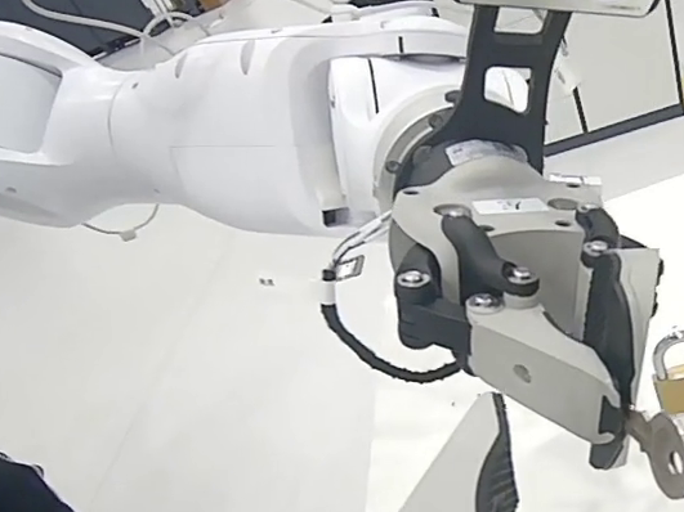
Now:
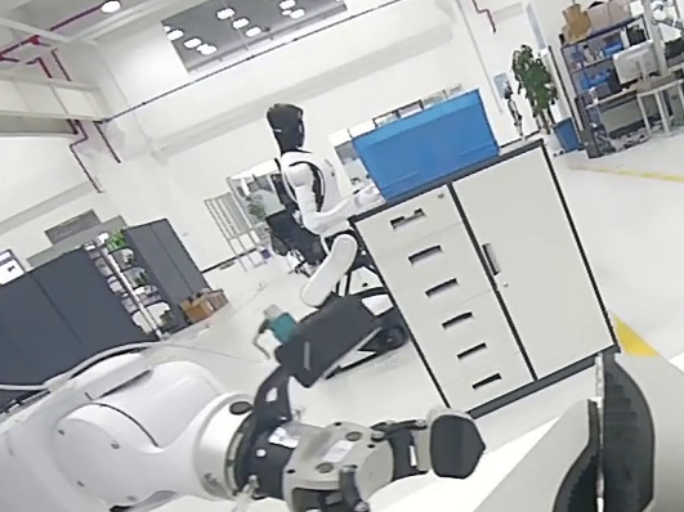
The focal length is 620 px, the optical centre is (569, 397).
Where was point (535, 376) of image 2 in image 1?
[585, 128]
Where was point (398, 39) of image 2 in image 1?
out of view
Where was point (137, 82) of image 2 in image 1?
out of view
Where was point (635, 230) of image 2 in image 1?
out of view
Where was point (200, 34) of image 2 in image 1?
out of view
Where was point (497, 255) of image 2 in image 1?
out of view
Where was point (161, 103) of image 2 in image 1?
out of view
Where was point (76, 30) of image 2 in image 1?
out of view
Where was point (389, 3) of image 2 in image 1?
out of view
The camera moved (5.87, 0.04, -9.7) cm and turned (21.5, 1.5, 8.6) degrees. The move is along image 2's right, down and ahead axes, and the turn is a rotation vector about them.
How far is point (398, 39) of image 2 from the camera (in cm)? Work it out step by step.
Same point in image 1: out of view, so can't triangulate
Estimated depth ≈ 646.0 cm
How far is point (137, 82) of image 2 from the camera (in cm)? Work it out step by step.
Same point in image 1: out of view, so can't triangulate
Estimated depth ≈ 615.8 cm
